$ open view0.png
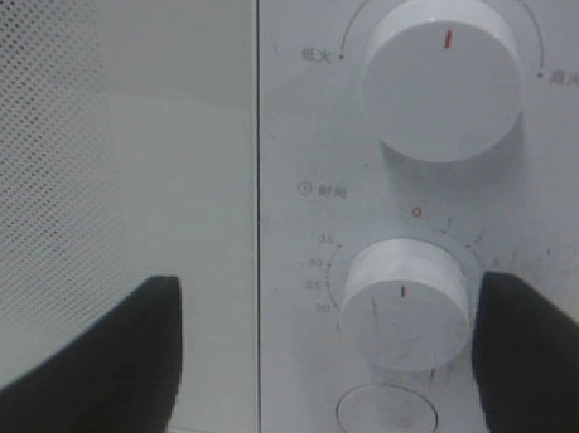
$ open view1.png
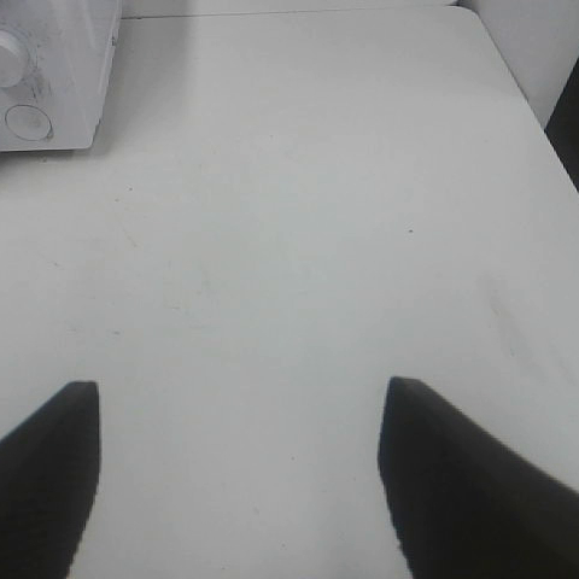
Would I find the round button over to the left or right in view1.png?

left

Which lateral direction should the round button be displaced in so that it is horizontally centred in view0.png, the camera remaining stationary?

left

